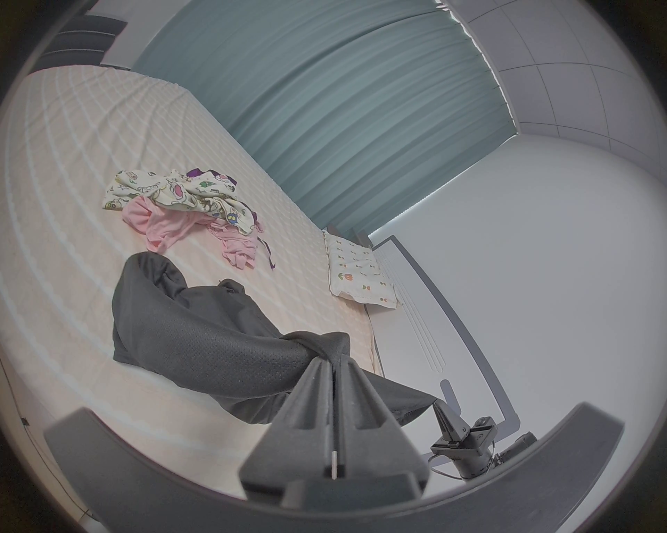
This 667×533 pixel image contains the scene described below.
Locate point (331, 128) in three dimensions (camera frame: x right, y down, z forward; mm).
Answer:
(-12, -1152, 1279)

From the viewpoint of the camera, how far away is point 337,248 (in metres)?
1.214

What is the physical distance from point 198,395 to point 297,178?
5.381 ft

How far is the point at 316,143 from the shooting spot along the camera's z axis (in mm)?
1343

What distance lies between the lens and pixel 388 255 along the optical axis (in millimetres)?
1344

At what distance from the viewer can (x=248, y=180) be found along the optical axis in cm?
83.3

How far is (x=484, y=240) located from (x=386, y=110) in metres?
1.302

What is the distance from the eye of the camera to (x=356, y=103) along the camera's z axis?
3.816ft

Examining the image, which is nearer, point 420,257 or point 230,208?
point 230,208

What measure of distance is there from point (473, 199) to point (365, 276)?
1105 millimetres

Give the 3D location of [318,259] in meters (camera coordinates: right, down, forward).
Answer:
(-0.080, -0.040, 1.004)

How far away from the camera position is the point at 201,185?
400 millimetres

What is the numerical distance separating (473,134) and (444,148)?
15.90 inches

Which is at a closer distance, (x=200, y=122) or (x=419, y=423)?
(x=419, y=423)

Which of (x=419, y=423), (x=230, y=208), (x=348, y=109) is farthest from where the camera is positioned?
(x=348, y=109)

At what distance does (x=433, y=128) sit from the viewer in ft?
4.180

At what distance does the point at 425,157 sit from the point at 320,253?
1394 mm

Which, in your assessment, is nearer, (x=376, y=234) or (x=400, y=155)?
(x=400, y=155)

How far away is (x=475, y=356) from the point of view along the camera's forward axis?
1.795 ft

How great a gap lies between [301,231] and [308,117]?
1034mm

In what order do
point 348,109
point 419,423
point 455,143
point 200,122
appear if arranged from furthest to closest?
point 455,143 → point 348,109 → point 200,122 → point 419,423

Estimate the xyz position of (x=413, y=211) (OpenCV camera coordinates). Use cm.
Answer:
(77.6, -52.2, 159.4)

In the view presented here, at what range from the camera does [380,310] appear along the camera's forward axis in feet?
3.432
